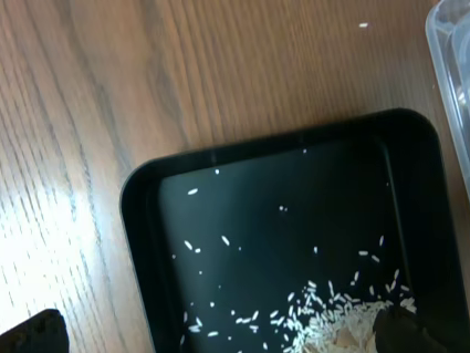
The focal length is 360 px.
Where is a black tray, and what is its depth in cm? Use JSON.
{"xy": [353, 173], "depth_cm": 24.2}
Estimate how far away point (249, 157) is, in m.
0.232
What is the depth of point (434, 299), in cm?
23.7
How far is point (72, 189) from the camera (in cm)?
22.9
